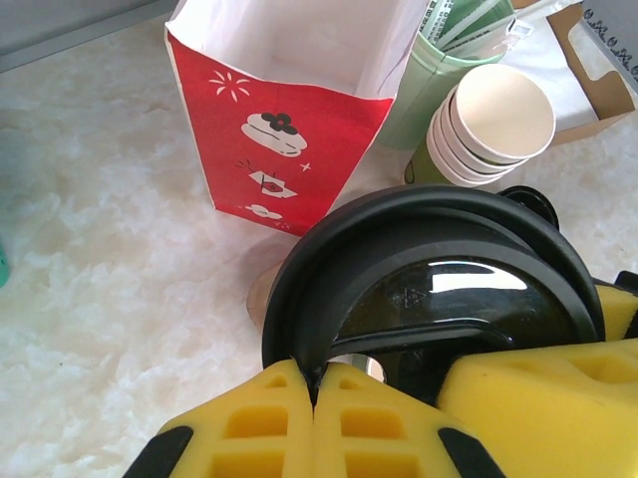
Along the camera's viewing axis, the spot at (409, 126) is 0.43 m out.
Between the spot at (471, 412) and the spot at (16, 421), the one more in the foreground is the spot at (471, 412).
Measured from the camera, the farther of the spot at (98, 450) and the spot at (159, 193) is the spot at (159, 193).
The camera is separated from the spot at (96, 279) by 0.39 m.
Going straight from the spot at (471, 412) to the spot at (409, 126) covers 0.39 m.
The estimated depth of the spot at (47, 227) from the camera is 0.39 m.
